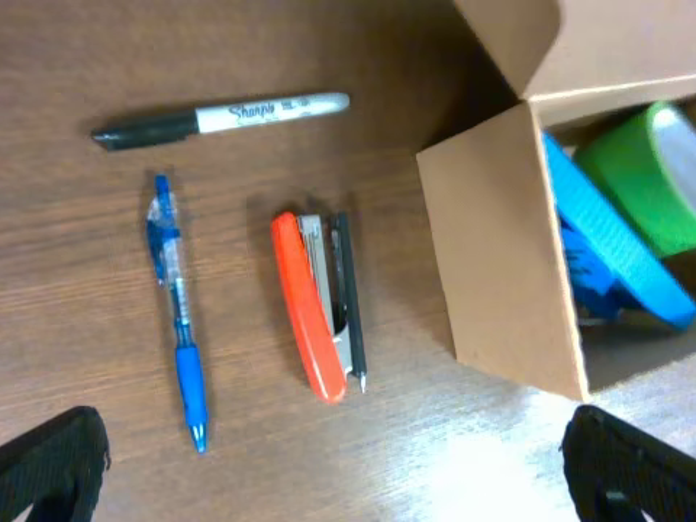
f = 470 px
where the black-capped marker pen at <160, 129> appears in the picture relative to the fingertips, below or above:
Above
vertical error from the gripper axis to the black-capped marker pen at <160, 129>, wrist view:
Up 2.8 centimeters
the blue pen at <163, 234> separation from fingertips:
17.5 centimeters
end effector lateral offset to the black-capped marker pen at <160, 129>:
Left 9.1 centimeters
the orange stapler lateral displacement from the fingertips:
Left 1.4 centimeters
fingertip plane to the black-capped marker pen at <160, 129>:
17.2 centimeters
